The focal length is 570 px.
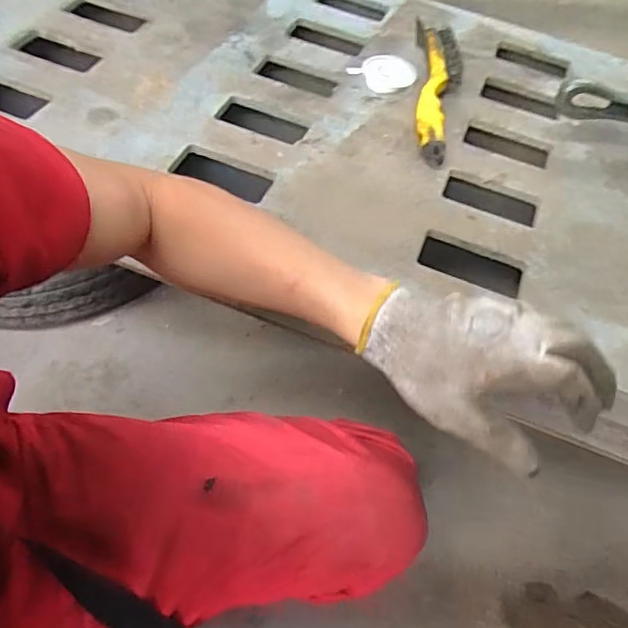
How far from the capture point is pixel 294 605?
2.532ft

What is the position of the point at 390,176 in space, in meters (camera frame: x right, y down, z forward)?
(0.088, -0.158, 0.661)

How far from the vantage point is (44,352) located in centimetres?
99.6

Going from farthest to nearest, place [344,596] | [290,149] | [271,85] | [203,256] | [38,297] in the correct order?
[38,297], [271,85], [290,149], [344,596], [203,256]

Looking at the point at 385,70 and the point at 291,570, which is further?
the point at 385,70

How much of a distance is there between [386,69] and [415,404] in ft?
1.695

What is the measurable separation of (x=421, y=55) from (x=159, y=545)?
0.714 metres

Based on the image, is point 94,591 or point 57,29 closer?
point 94,591

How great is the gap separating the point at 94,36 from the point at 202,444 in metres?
0.564

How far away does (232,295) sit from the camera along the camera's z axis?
476 millimetres

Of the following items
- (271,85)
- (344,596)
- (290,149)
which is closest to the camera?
(344,596)

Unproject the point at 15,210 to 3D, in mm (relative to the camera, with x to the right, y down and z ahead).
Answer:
(-156, -54, 301)

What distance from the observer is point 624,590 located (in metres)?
0.786

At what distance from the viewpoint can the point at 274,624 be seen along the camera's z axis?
2.485 feet

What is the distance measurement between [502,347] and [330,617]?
1.791 feet

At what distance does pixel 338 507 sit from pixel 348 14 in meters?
0.720

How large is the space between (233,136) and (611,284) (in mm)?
448

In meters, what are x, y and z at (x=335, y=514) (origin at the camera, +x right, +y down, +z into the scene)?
(0.020, 0.188, 0.539)

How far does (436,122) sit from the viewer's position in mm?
690

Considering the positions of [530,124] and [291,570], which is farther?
[530,124]

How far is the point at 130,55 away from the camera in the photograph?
0.739 meters

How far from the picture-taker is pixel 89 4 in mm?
816

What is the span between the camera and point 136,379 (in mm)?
976
